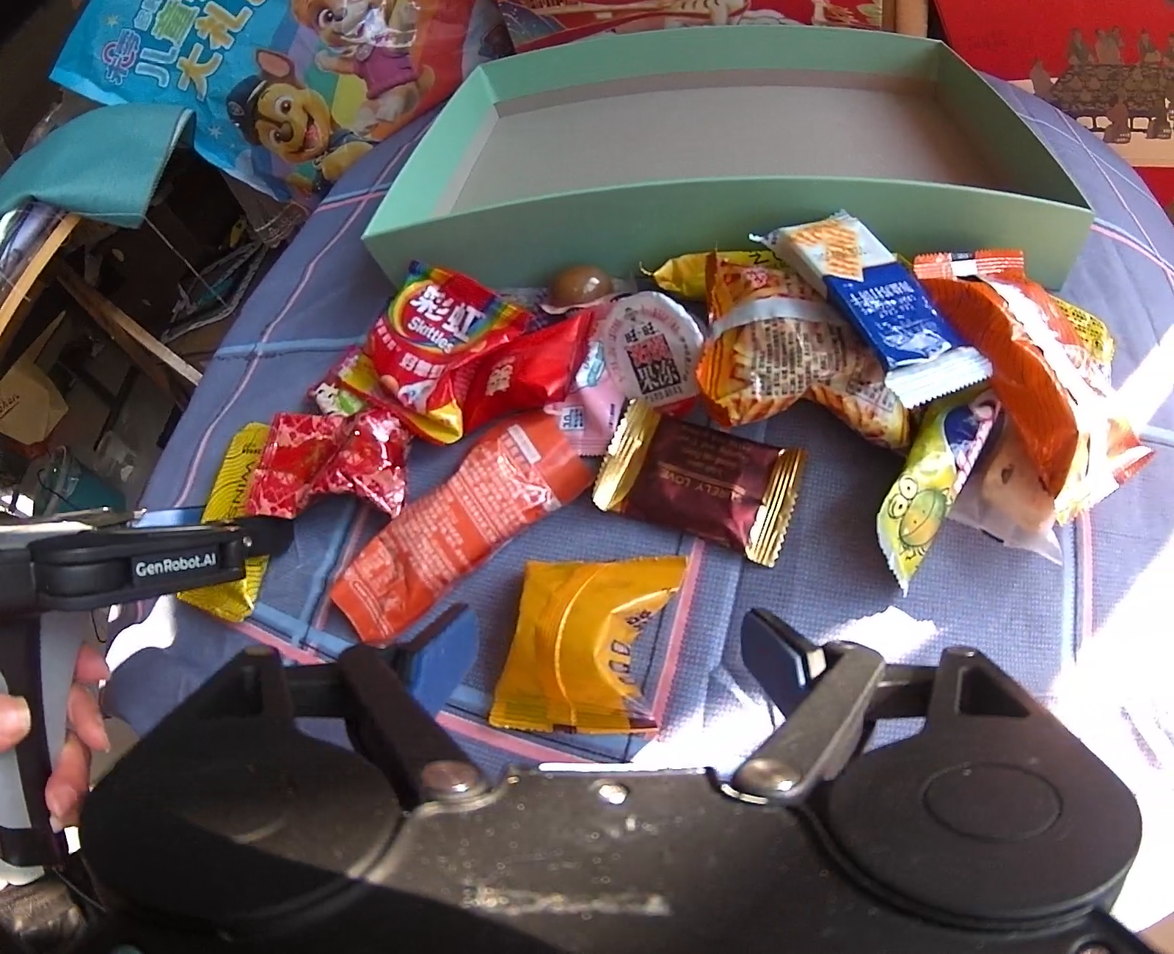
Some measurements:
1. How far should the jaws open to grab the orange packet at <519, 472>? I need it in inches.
Around 1.4 inches across.
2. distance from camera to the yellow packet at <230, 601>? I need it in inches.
Roughly 8.7 inches.
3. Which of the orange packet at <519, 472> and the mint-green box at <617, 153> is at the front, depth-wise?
The orange packet sits closer.
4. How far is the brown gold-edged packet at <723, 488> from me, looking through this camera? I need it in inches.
That's 7.8 inches.
